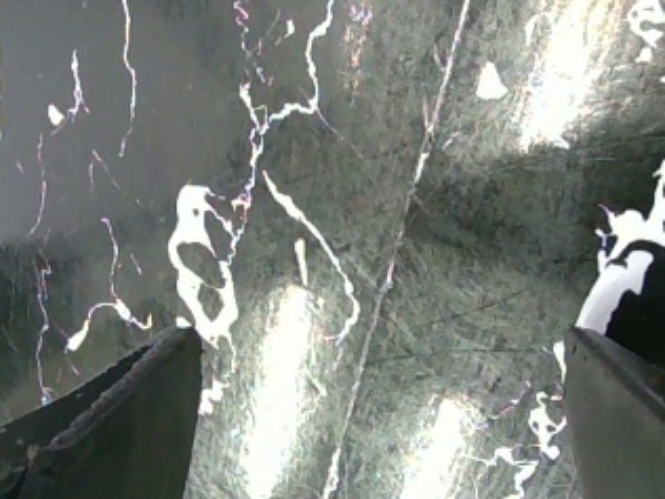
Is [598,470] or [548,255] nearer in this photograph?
[598,470]

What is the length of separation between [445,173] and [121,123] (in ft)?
0.320

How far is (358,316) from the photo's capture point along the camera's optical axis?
7.24 inches

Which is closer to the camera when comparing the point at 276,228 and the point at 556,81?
the point at 556,81

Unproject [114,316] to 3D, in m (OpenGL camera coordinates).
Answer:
(-0.064, -0.020, -0.248)

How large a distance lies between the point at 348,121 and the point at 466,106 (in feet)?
0.092

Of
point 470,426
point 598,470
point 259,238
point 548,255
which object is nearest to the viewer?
point 598,470

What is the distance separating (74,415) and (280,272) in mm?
96

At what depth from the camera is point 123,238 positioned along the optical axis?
23.2 centimetres

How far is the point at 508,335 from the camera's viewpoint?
0.523ft

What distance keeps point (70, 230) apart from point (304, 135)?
0.334 ft

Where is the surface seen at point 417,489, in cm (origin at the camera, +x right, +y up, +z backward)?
(2.0, -5.6, -19.1)

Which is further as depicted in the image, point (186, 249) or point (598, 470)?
point (186, 249)

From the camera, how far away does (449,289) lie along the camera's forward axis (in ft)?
0.541

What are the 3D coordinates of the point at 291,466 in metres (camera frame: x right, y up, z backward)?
(-0.010, -0.057, -0.218)

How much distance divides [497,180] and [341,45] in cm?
4.1

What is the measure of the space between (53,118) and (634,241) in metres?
0.165

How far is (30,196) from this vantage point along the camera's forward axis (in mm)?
256

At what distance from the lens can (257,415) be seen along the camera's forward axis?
220 mm

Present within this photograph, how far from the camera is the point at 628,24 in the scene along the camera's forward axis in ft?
0.409

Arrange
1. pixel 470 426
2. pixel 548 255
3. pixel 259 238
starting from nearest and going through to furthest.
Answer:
pixel 548 255, pixel 470 426, pixel 259 238

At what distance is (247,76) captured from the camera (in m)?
0.181

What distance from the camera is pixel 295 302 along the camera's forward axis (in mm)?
196
